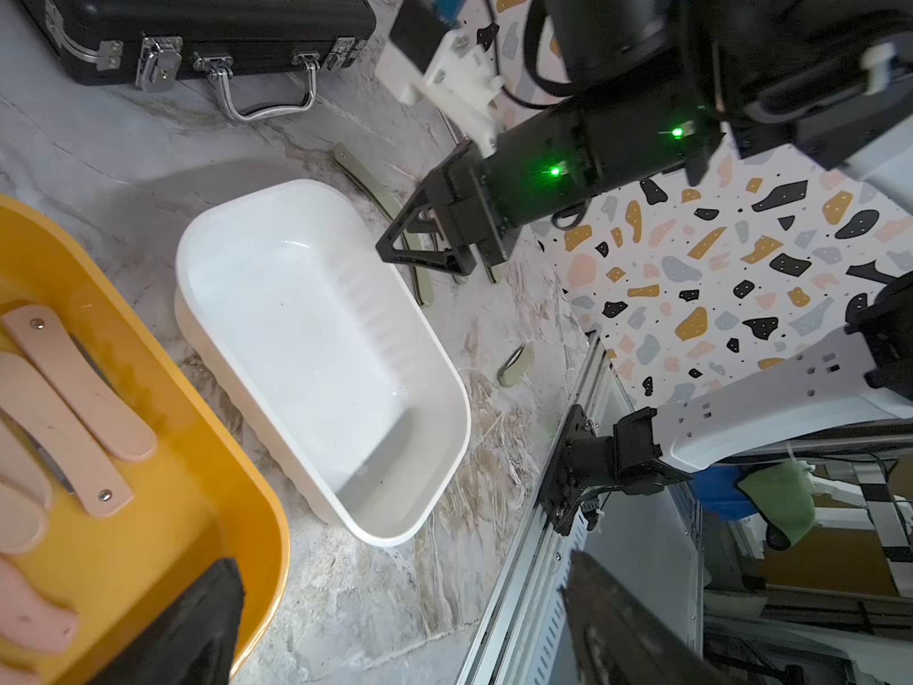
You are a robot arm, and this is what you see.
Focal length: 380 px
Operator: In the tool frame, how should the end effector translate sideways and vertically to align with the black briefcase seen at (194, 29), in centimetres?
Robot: 14.5 centimeters to the left, 15.7 centimeters up.
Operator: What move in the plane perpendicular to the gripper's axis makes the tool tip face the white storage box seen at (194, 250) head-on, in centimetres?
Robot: 12.8 centimeters to the left, 3.6 centimeters up.
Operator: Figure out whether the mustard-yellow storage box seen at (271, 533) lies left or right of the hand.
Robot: Left.
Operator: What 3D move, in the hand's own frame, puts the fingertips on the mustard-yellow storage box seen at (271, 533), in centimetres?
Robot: 7.5 centimeters to the left, 9.5 centimeters down, 9.0 centimeters forward.
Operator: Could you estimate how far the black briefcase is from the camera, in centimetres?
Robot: 26.6 centimeters.
